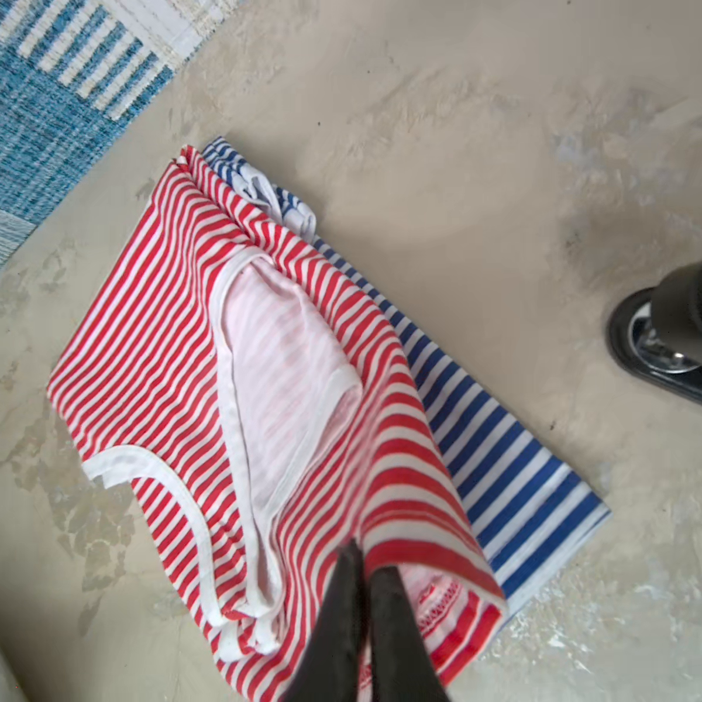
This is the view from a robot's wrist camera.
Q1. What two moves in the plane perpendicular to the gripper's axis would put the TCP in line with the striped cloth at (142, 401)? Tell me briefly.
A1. It's 15.1 centimetres to the left and 6.0 centimetres down.

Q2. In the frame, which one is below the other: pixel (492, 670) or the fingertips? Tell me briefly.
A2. Pixel (492, 670) appears below the fingertips in the frame.

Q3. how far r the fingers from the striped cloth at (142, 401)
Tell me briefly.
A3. Roughly 22.7 centimetres.

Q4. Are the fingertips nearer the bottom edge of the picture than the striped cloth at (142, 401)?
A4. Yes.

